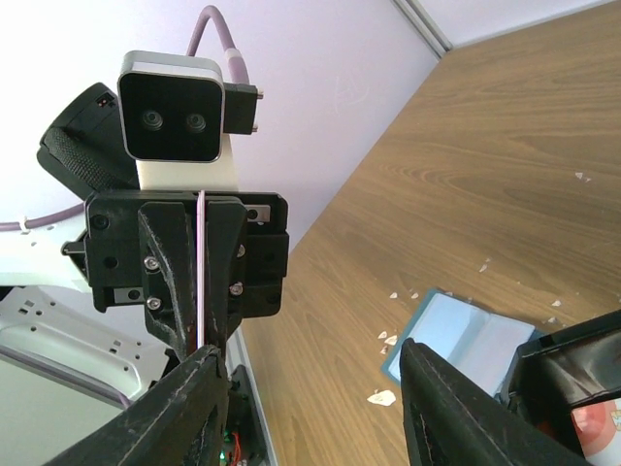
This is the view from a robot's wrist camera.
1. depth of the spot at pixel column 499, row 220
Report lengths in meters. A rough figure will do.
It's about 0.40 meters away.
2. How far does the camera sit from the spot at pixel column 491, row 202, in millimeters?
That's 428 millimeters.
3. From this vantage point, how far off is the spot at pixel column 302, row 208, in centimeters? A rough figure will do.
It's about 82 centimeters away.
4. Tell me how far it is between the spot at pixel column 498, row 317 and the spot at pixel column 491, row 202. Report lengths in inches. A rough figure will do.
Roughly 6 inches in a straight line.
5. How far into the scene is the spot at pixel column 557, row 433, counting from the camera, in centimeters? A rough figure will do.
Maybe 25 centimeters.
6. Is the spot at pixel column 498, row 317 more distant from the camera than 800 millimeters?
Nope.
